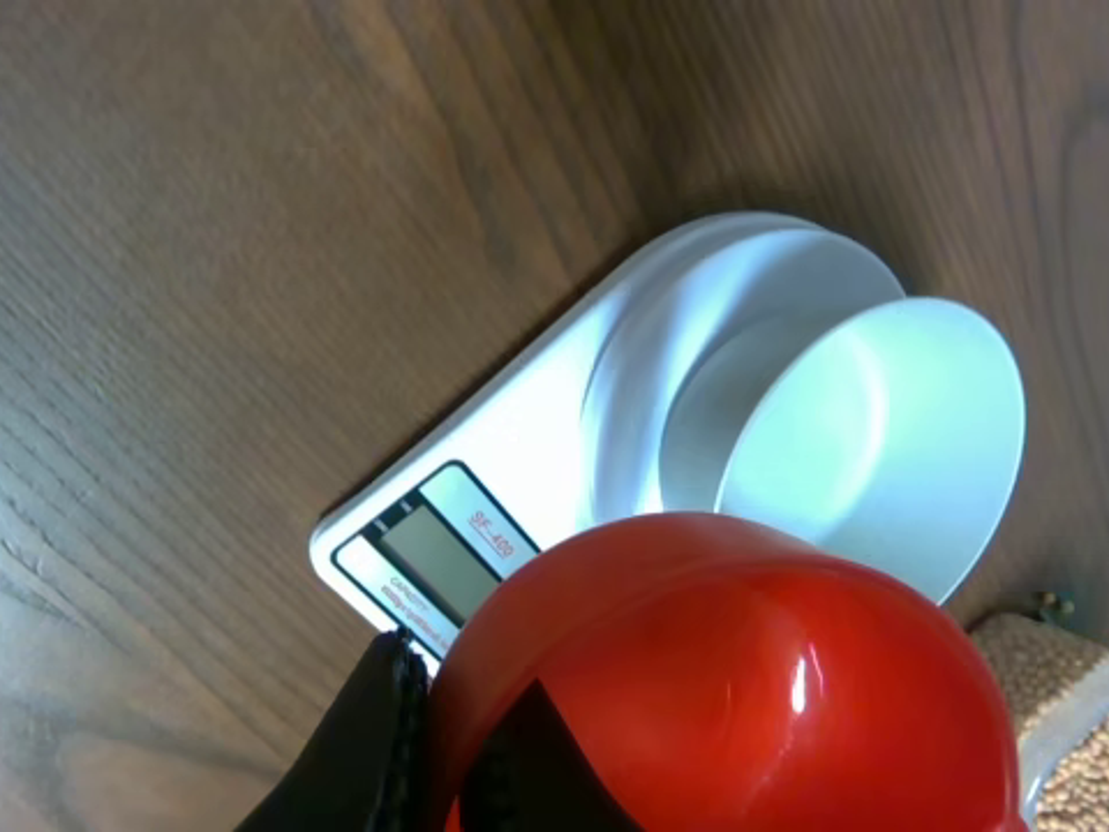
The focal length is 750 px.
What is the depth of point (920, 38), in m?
0.282
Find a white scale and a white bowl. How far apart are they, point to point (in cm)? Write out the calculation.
White scale: at (534, 465), depth ≈ 25.6 cm
White bowl: at (844, 437), depth ≈ 27.4 cm
Offset in the image plane ≈ 11.6 cm
Depth offset = 27.4 - 25.6 = 1.8 cm
Straight-line distance = sqrt(offset in the image plane^2 + depth offset^2) = sqrt(11.6^2 + 1.8^2) = 11.7 cm
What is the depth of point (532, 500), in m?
0.260
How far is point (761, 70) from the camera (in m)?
0.264
